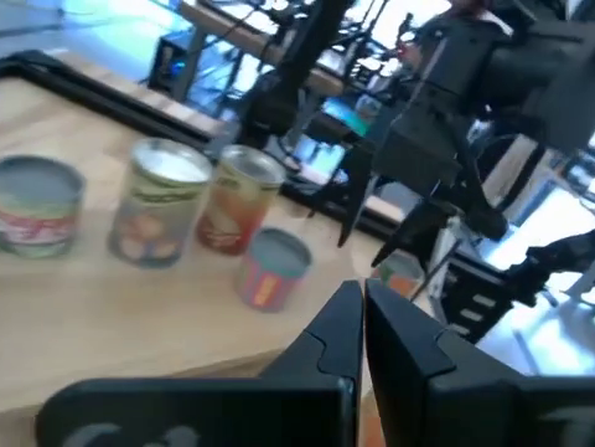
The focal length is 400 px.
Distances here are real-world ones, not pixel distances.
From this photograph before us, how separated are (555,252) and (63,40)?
3.46 m

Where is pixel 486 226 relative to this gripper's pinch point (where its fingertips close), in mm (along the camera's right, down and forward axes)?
(130, -18, 195)

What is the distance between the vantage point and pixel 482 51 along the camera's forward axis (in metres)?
0.29

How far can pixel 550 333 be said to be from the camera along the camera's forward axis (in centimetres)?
279.3

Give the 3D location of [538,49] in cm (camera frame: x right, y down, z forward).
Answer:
(15.8, -11.4, 25.1)

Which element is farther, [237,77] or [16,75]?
[237,77]

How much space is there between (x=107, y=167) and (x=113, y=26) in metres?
3.88

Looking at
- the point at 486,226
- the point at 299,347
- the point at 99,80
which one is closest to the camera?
the point at 299,347

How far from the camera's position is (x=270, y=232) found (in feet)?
1.34

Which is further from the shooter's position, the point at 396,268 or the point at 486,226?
the point at 396,268

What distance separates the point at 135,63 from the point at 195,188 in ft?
11.06

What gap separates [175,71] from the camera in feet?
8.56

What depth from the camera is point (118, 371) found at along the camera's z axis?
0.29 m

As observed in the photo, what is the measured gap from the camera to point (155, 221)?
348 mm

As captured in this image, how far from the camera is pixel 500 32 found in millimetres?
287

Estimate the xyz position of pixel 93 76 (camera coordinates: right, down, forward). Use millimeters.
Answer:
(-363, -262, 741)

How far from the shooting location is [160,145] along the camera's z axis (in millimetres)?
362

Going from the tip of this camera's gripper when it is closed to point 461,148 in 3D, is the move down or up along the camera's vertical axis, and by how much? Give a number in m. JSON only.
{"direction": "up", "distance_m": 0.076}

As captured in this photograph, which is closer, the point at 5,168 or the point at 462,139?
the point at 462,139

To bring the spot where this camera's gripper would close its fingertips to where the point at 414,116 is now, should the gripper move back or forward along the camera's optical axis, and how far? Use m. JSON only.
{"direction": "forward", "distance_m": 0.195}

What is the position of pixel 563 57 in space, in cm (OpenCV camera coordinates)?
(16.2, -10.1, 23.2)

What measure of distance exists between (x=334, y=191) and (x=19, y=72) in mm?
525

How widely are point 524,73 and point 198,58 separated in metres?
1.95

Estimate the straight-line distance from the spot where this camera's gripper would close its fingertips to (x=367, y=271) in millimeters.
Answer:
533

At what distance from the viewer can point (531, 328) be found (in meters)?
2.73

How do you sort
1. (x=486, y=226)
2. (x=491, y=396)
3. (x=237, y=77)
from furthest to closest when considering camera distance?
1. (x=237, y=77)
2. (x=486, y=226)
3. (x=491, y=396)

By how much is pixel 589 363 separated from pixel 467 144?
3253 millimetres
